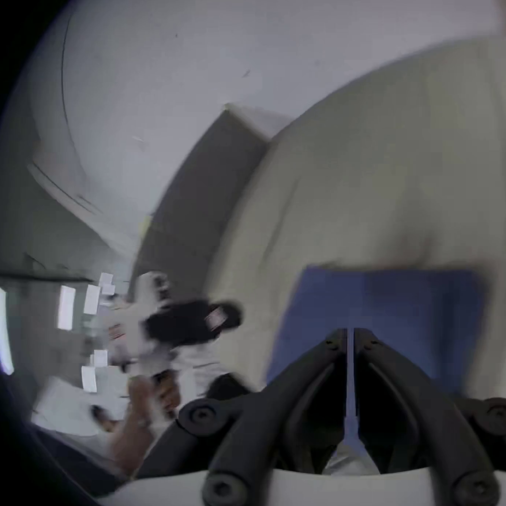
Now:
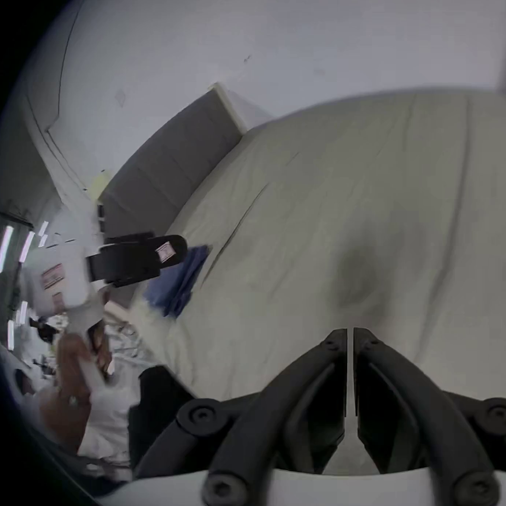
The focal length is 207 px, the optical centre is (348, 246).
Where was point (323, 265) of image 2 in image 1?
[368, 242]
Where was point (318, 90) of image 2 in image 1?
[327, 81]
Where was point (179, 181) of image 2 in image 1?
[216, 202]
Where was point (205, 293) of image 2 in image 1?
[254, 300]
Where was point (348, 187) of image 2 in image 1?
[380, 155]
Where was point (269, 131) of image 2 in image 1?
[292, 132]
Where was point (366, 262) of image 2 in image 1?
[416, 227]
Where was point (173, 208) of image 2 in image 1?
[217, 228]
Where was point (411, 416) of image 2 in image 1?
on the gripper
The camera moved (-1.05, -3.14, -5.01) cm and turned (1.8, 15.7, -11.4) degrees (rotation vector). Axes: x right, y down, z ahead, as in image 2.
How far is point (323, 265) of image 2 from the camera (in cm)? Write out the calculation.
Match in image 1: (368, 242)
Lens distortion: small
Corrected for the turn = (368, 242) rotated by (-1.8, -15.7, 11.4) degrees = (311, 247)
Disparity in y = 247 − 265 = -18 px
Pixels from centre = 247 − 246 = 1 px
Depth = (focal length × move down − pixels from centre × move ahead) / disparity = (207 × (-3.14) − 1 × (-5.01)) / (-18) = (-649.98 − (-5.01)) / (-18) = -644.97 / (-18) = 35.8 cm
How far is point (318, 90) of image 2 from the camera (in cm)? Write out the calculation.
Match in image 1: (327, 81)
Lens distortion: too large to triangulate
Depth by eye ≈ 83.1 cm
